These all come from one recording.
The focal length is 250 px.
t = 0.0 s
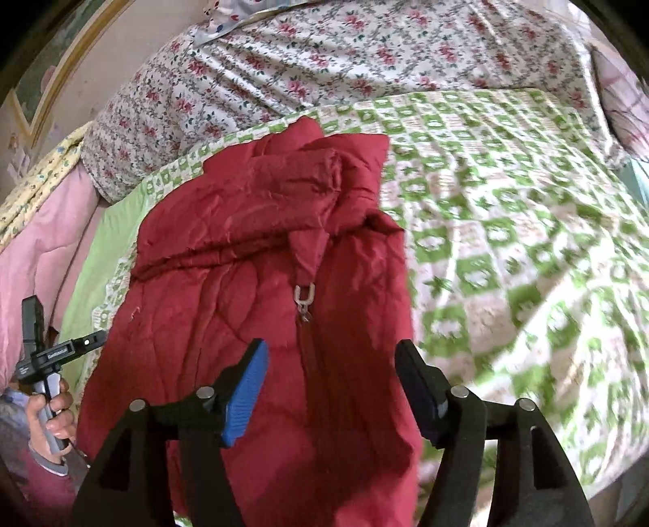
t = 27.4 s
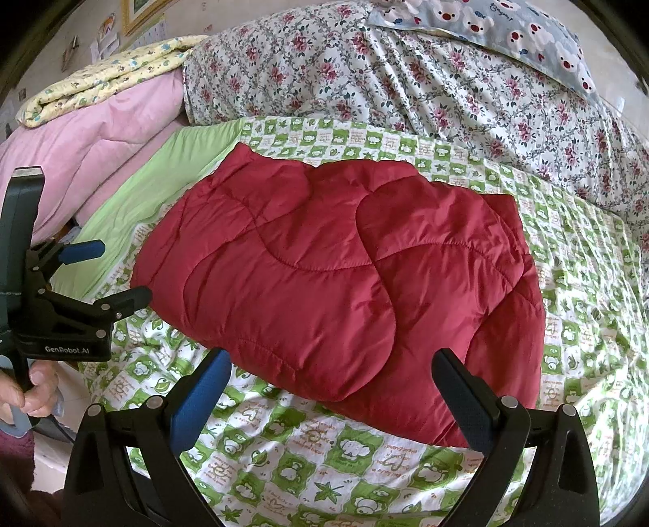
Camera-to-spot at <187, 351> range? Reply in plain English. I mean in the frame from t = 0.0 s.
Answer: Approximately 9.5 inches.
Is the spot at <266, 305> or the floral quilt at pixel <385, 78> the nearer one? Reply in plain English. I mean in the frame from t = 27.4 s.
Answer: The spot at <266, 305> is nearer the lens.
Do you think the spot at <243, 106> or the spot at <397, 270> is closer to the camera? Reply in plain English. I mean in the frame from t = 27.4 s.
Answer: The spot at <397, 270> is closest.
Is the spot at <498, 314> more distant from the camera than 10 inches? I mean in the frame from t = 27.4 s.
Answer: nope
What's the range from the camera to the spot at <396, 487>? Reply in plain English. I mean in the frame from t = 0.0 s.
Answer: Approximately 3.5 inches.
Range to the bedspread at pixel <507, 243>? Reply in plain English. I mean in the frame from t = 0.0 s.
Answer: I'd say 8.0 inches.
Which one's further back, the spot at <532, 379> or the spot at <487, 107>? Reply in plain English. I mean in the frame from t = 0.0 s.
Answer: The more distant is the spot at <487, 107>.
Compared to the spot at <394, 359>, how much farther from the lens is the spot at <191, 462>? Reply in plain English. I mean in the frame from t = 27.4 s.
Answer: Approximately 1.2 inches.
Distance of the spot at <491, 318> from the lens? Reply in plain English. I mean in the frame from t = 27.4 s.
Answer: 7.1 inches, roughly.
